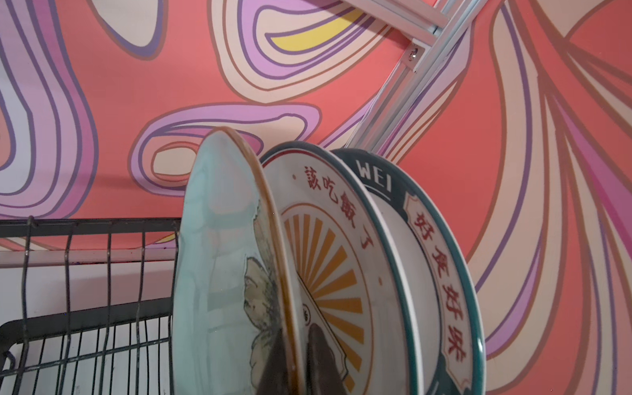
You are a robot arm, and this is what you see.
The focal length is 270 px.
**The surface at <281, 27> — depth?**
It's about 0.293 metres away.

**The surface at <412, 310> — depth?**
It's about 0.098 metres away.

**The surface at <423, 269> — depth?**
It's about 0.149 metres away.

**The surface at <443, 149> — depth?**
It's about 0.336 metres away.

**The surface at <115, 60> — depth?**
It's about 0.263 metres away.

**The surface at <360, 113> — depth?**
It's about 0.412 metres away.

